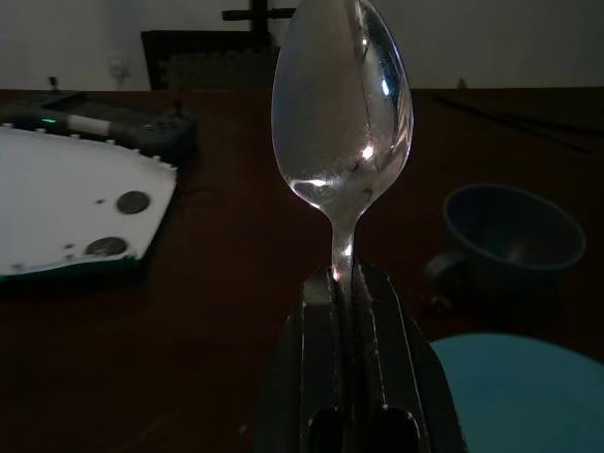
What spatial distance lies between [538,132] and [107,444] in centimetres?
57.8

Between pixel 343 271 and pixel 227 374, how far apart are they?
0.183m

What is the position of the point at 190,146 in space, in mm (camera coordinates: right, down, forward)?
(-124, -90, 484)

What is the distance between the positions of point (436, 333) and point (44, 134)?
1.340ft

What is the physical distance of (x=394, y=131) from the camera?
11.8 cm

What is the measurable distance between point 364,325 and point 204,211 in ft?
1.101

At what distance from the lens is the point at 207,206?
0.405 m

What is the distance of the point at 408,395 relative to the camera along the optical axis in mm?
67

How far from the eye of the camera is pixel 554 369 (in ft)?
0.847

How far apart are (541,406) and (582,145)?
0.416 m

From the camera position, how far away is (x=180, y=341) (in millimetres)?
283

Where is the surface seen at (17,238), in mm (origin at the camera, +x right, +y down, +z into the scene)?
(-214, 9, 329)

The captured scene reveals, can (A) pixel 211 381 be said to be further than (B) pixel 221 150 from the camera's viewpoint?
No

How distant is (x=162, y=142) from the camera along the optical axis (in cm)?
43.5

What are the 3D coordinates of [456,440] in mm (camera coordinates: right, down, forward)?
(23, 31, 63)

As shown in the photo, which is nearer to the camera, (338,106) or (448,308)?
(338,106)

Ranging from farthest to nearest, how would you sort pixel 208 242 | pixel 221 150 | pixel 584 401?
pixel 221 150, pixel 208 242, pixel 584 401

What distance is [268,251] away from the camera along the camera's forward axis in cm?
35.6

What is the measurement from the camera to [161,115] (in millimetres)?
486

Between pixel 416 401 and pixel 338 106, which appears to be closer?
pixel 416 401

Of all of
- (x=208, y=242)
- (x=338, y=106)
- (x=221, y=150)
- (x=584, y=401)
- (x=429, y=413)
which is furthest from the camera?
(x=221, y=150)

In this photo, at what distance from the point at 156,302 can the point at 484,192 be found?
0.848 ft

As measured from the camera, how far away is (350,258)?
11.2 cm
